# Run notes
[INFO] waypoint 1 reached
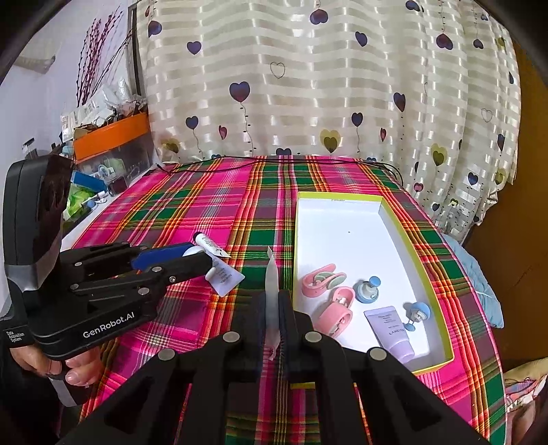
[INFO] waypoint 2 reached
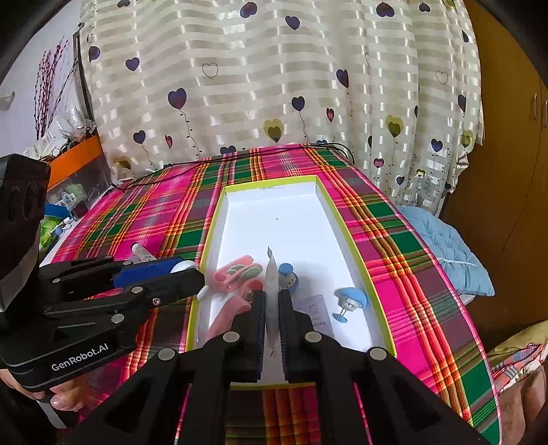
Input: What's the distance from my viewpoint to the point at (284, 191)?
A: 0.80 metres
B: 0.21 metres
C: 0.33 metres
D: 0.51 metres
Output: C
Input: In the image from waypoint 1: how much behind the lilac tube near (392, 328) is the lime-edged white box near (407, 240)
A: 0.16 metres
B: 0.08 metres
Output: B
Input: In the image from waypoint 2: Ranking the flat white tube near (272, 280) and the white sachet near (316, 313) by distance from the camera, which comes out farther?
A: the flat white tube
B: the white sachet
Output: B
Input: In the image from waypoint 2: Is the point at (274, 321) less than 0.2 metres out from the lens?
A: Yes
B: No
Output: A
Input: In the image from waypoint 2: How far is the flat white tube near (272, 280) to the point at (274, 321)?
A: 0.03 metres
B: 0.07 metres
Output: A
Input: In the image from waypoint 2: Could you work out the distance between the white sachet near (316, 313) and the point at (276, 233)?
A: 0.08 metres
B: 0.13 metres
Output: B
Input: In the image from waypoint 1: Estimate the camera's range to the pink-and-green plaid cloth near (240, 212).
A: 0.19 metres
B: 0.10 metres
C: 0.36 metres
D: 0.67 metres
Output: C
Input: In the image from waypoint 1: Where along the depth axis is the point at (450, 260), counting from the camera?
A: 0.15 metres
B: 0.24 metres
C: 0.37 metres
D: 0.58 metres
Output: B
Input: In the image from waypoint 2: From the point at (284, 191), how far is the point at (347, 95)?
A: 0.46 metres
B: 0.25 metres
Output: A
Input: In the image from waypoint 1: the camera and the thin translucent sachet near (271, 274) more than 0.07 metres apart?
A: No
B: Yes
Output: B
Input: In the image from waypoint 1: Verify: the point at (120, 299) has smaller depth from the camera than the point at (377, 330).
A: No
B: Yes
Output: B
